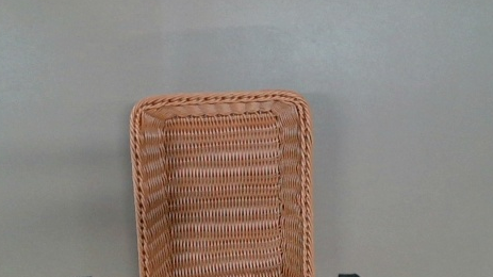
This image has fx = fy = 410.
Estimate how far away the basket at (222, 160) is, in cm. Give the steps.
Actual size ≈ 24.1 cm
Edges: (136, 215), (311, 208)
Apparent size = √((311 - 136)² + (215 - 208)²) = 175 px
Depth = focal length · actual size / apparent size = 410 · 24.1 / 175 = 56.5 cm
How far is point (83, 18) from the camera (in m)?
0.592
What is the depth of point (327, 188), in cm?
62.7
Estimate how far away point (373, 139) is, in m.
0.620
